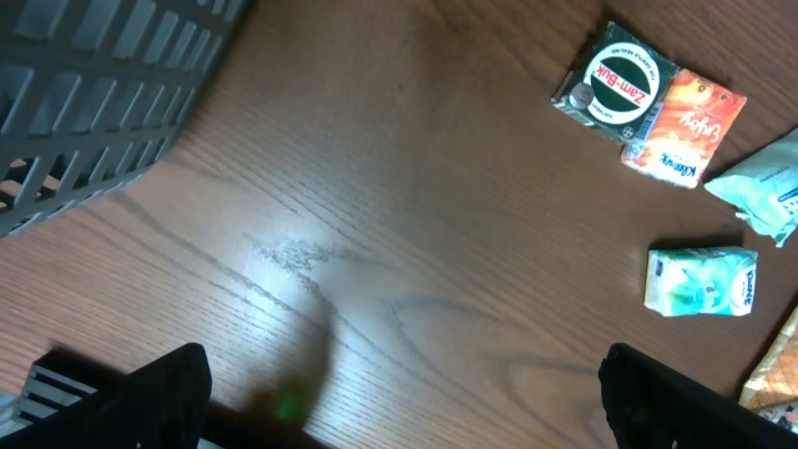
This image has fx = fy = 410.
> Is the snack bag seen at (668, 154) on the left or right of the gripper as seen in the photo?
right
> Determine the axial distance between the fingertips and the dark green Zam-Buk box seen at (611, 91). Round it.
23 centimeters
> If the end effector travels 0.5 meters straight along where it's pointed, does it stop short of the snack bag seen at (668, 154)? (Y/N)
N
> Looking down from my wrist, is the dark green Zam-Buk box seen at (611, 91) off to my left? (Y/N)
N
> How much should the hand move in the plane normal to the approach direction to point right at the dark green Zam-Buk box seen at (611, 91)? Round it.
15 centimeters to the right and 3 centimeters up
